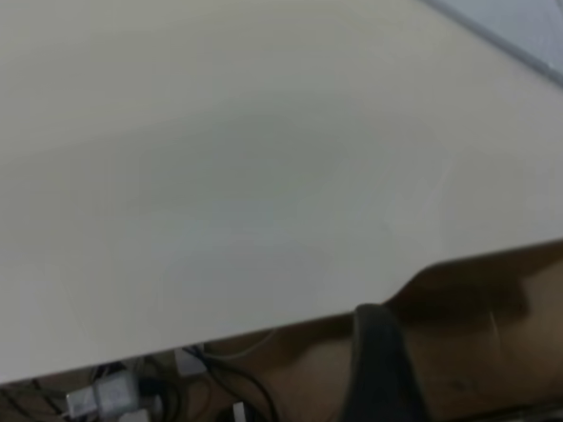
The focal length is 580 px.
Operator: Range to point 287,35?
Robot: 51.9 cm.
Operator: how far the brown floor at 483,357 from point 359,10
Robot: 103.9 cm.
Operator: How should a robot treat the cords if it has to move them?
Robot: Gently, without pulling or snagging them.
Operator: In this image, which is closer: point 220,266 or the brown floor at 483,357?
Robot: Point 220,266.
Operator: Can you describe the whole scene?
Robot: A smooth, pale surface with nothing on it fills most of the view, with a grey strip crossing the top right corner. Past its lower edge is a brown area with dark cables and small white or grey pieces at the left. A blurry dark object sticks up at the bottom, right of the middle.
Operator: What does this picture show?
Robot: A blurry close view of a plain pale surface with a brown area, some cables and a dark object beyond its edge.
